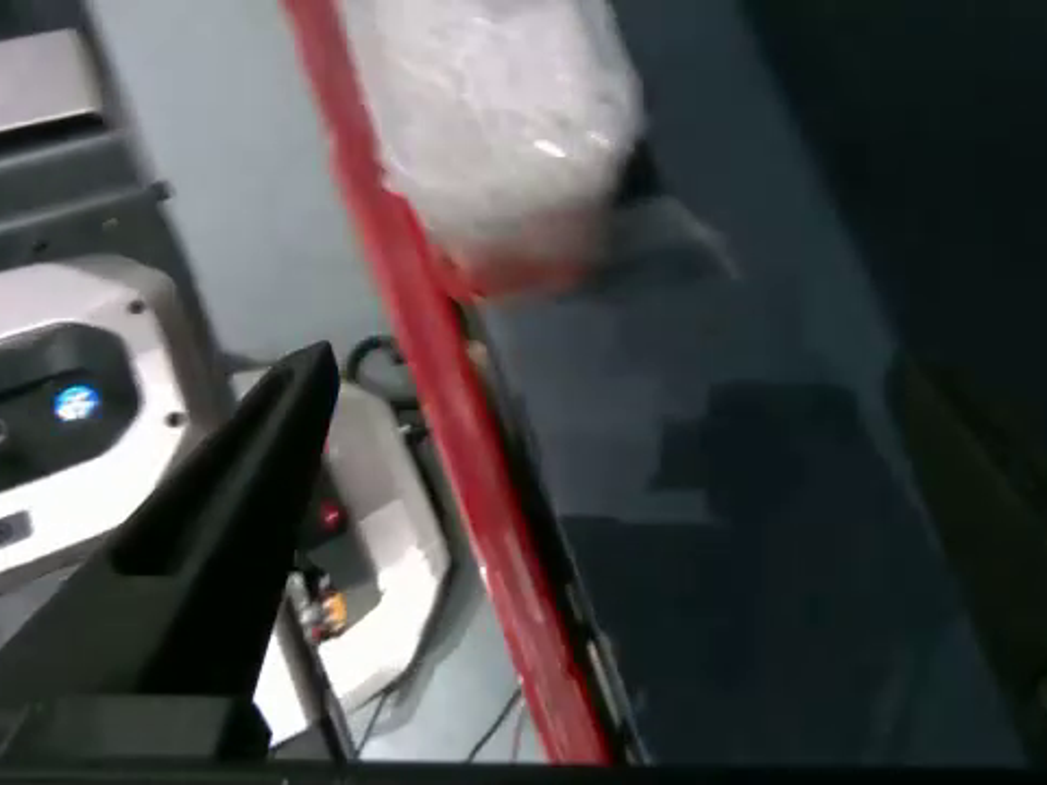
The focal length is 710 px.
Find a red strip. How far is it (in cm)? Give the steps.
Position in the image: (404, 262)
Opposite edges: (420, 390), (474, 371)
Size in the image = √((474 − 420)² + (390 − 371)²) = 57 px
Real size ≈ 2.0 cm
Distance = focal length × real size ÷ size in the image = 710 × 2.0 ÷ 57 = 24.9 cm
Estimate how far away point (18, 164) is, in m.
0.370
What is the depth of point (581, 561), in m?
0.229
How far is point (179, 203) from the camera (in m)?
0.405
